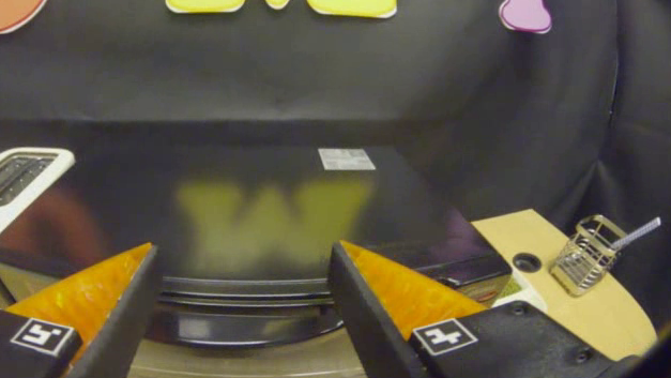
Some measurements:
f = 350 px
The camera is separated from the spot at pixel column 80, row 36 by 33.2 centimeters.
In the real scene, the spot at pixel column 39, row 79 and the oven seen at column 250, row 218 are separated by 42.1 centimeters, point to point.
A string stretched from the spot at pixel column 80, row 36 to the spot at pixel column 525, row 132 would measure 82.7 centimeters.
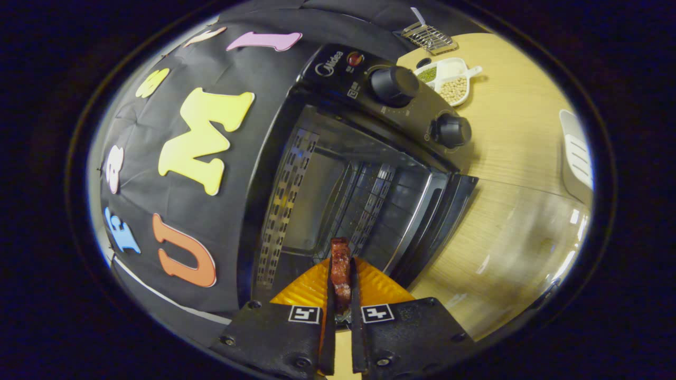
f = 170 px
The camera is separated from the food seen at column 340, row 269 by 10.5 centimeters.
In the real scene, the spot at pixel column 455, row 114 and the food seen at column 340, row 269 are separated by 18.7 centimeters, point to point.
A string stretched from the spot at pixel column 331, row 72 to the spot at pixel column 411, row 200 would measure 16.2 centimeters.
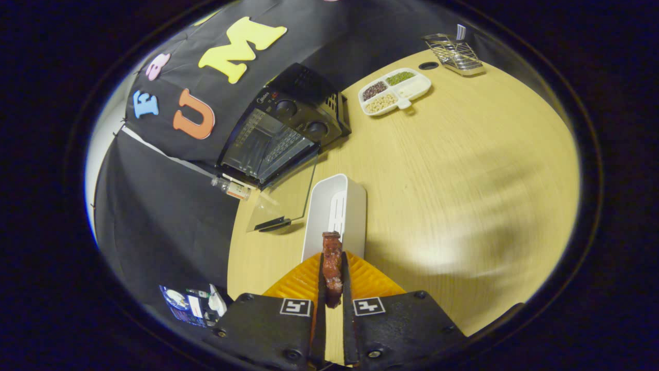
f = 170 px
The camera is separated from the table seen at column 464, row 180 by 13.3 centimeters.
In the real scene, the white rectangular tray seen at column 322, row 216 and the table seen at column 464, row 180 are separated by 20.1 centimeters, point to point.
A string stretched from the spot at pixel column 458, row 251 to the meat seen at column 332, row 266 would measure 11.7 centimeters.
